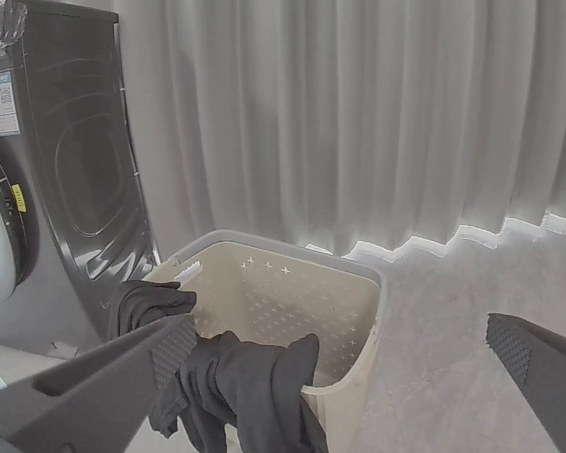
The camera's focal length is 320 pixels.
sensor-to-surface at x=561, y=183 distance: 100.4 centimetres.
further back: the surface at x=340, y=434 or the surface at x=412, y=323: The surface at x=412, y=323.
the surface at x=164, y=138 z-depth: 93.7 centimetres.
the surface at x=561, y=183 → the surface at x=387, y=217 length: 79.9 centimetres.
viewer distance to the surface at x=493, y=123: 90.6 centimetres.
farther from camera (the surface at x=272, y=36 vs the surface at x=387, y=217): The surface at x=387, y=217.
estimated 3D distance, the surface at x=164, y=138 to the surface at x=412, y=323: 90.3 centimetres.
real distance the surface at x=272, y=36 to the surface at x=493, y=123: 80.1 centimetres.
